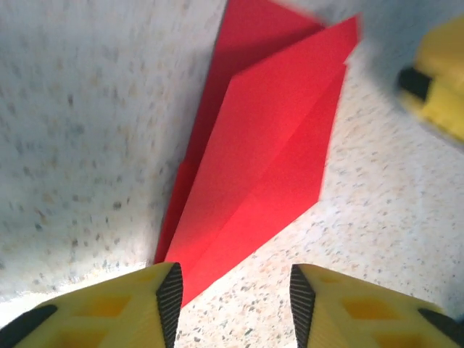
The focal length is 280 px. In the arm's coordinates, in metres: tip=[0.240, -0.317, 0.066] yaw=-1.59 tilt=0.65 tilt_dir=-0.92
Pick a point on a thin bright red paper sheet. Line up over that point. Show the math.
Thin bright red paper sheet: pixel (250, 174)
Going straight down, the gripper lands at: (181, 235)
Error right in the image ≈ 0.035 m
Error up in the image ≈ 0.030 m
Image right, in the arm's axes = (cos(yaw), sin(yaw)) = (cos(-1.59), sin(-1.59)) = (-0.019, -1.000)
Image up, in the arm's axes = (-sin(yaw), cos(yaw)) = (1.000, -0.019)
Move = error right · image right + error up · image up = 0.035 · (-0.019, -1.000) + 0.030 · (1.000, -0.019) = (0.029, -0.036) m
New position = tip + move = (0.240, -0.317) + (0.029, -0.036) = (0.269, -0.353) m
Length of the move = √(0.029² + (-0.036)²) = 0.046 m
Lined up before the move (within 0.02 m)? 0.046 ≥ 0.02, so no
